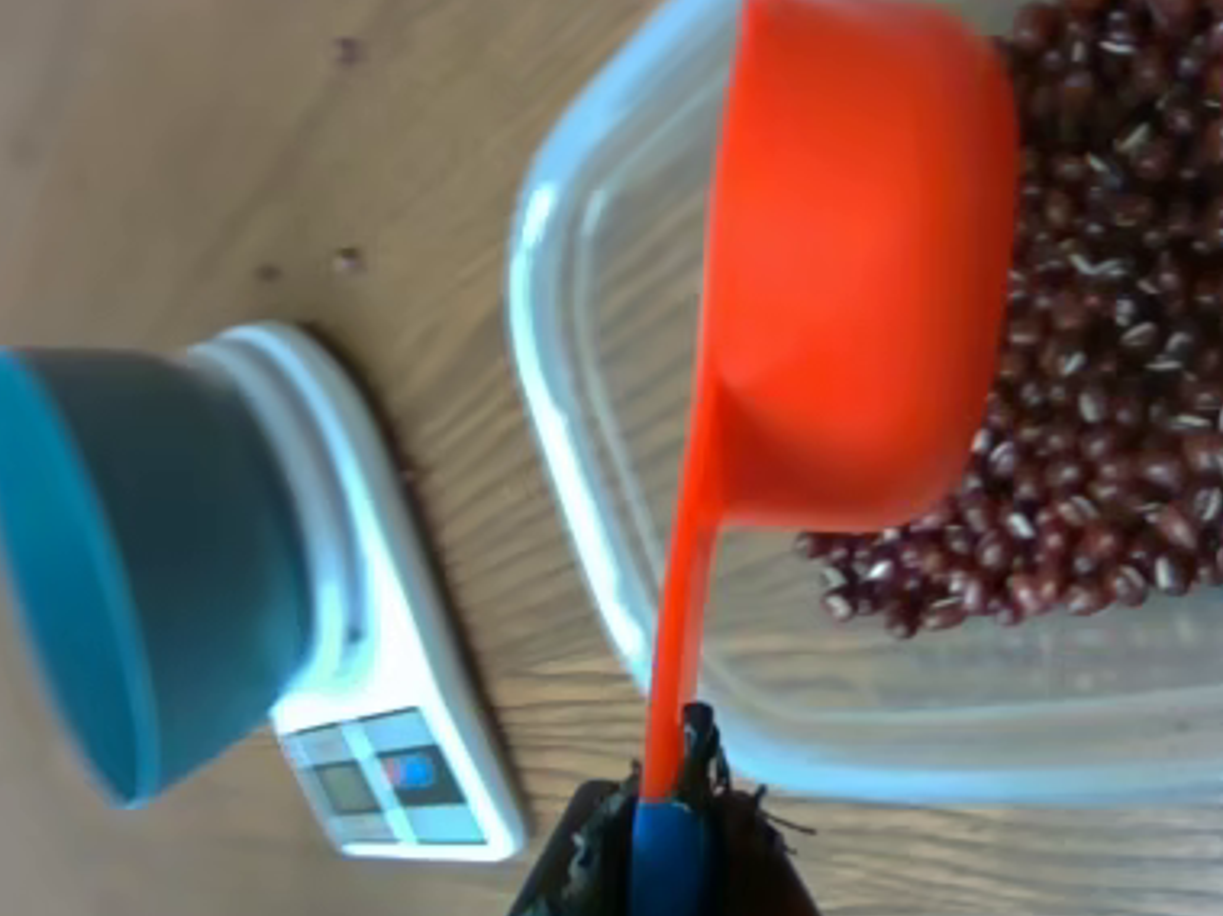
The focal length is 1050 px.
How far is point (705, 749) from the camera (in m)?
0.083
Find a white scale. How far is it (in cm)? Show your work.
Pixel: (375, 714)
Edges: (238, 327), (427, 856)
Span in the image = √((427 - 238)² + (856 - 327)²) = 562 px
True span ≈ 21.4 cm
Distance = focal length × true span / span in the image = 1050 × 21.4 / 562 = 40.0 cm
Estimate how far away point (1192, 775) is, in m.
0.120
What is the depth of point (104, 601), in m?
0.434
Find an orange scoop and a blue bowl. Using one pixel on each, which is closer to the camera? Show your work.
Orange scoop: at (866, 198), depth ≈ 9.9 cm
Blue bowl: at (140, 511), depth ≈ 31.0 cm
Comparison: 9.9 < 31.0
Closer: orange scoop
